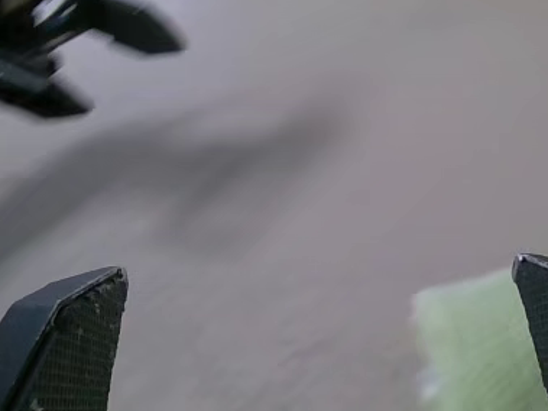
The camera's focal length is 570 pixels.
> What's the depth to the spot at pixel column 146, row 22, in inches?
13.4 inches.
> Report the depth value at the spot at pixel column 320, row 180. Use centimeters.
33.5 centimeters.
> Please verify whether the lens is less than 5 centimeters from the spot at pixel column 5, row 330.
No.
